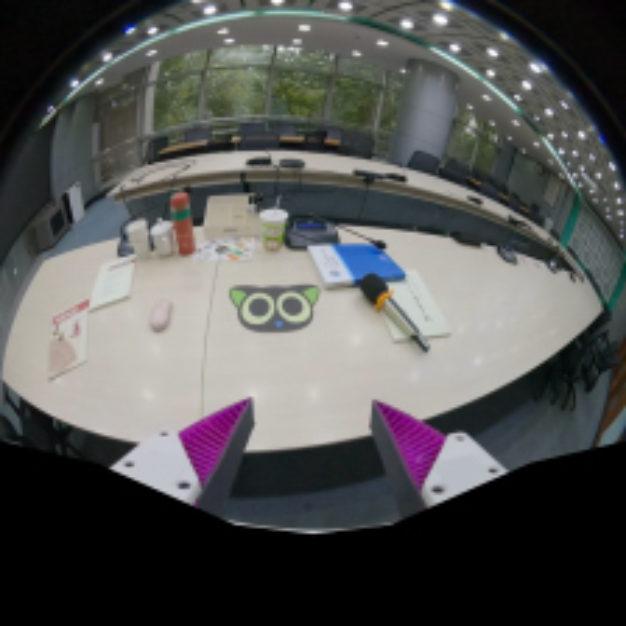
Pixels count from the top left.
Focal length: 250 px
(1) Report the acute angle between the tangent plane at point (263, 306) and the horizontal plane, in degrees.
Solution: 1
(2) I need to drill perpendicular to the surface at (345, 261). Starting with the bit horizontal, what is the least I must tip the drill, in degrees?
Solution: 89
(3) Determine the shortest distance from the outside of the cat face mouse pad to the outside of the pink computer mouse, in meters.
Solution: 0.165
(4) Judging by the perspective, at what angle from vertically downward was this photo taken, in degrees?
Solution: 43
